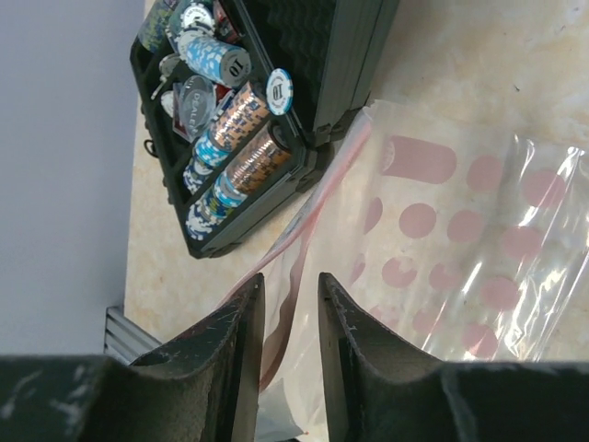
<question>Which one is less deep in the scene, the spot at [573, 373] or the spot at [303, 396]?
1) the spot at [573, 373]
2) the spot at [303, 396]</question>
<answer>1</answer>
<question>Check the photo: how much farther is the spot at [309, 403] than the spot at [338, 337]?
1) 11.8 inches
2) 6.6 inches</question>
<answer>1</answer>
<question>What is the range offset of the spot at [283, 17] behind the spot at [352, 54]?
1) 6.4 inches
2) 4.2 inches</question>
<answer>2</answer>
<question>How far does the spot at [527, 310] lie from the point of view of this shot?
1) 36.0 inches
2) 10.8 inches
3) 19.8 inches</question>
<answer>2</answer>
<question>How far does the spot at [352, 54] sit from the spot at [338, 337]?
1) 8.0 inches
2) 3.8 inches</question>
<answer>1</answer>
